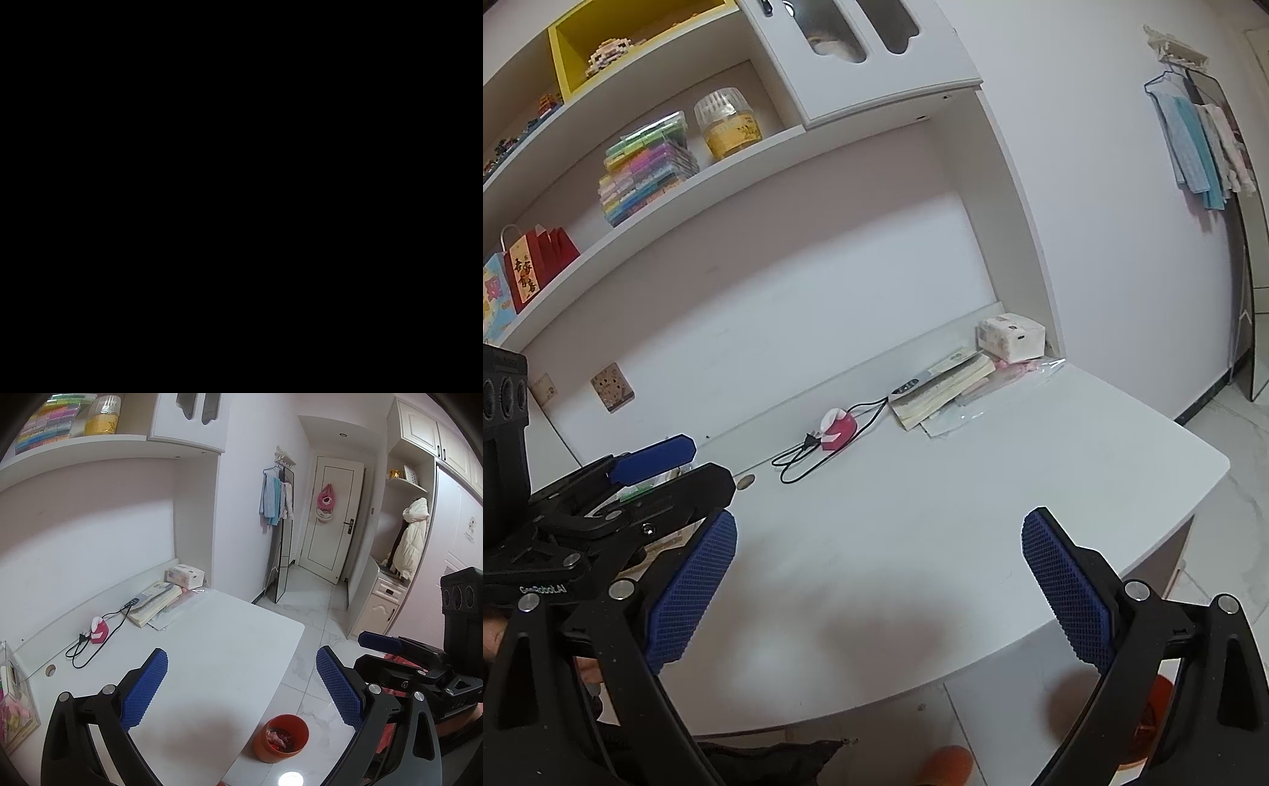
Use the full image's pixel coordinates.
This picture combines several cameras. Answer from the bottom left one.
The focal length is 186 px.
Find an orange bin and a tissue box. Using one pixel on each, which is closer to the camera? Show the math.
Orange bin: at (281, 736), depth ≈ 77.8 cm
Tissue box: at (185, 574), depth ≈ 65.1 cm
Comparison: 65.1 < 77.8
Closer: tissue box
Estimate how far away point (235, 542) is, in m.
1.20
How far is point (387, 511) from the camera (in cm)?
128.2
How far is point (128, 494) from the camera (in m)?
0.44
